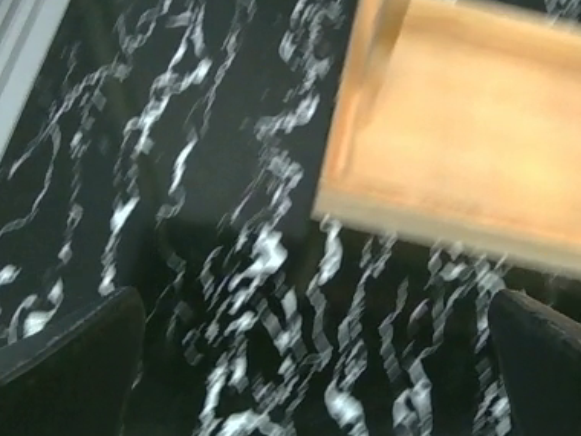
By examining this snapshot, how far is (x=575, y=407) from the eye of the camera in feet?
0.336

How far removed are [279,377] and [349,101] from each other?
23.5cm

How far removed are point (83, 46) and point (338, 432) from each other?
416mm

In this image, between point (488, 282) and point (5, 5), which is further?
point (5, 5)

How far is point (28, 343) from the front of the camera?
0.356ft

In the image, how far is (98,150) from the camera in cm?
52.9

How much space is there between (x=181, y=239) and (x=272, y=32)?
236mm

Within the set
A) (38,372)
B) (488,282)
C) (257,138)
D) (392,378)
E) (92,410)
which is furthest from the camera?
(257,138)

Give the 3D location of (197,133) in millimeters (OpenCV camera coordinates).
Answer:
(-82, -75, 543)

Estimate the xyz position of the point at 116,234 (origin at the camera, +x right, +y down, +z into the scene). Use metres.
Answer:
(-0.141, 0.014, 0.497)

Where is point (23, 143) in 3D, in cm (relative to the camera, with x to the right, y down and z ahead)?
(-22.8, -6.4, 52.6)

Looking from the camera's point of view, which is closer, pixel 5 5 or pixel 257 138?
pixel 257 138

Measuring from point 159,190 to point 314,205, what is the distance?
0.434ft

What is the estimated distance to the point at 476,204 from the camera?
52.8 centimetres

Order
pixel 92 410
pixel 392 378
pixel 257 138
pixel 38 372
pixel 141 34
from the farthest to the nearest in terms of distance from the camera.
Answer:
pixel 141 34 > pixel 257 138 > pixel 392 378 > pixel 92 410 > pixel 38 372

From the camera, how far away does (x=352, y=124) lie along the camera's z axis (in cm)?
50.2

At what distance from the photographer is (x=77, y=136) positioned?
0.532 meters

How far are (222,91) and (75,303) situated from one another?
23.1 centimetres

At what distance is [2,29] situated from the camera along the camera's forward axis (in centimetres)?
57.9

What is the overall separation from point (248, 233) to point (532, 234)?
0.235m

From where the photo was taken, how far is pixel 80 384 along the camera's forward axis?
0.376 feet

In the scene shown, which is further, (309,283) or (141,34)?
(141,34)

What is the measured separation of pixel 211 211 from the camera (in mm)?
513
